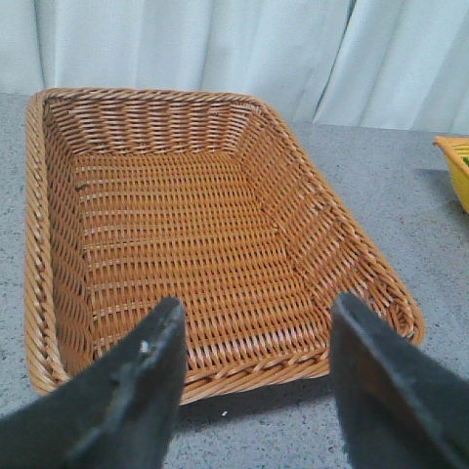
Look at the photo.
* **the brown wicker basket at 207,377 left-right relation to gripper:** left
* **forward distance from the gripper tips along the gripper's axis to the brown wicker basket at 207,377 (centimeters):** 10.9
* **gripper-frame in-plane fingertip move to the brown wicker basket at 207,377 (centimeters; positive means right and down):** [-2.4, 9.5]
